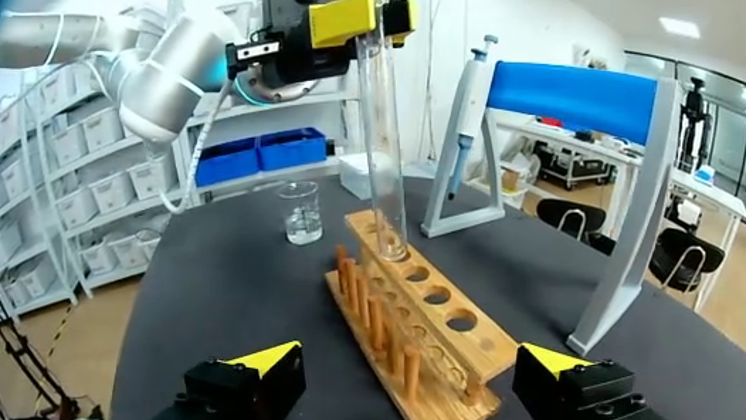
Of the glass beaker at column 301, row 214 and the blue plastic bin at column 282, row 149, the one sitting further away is the blue plastic bin.
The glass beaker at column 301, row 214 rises 79 millimetres from the table.
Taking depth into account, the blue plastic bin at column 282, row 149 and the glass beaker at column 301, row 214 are 1380 millimetres apart.
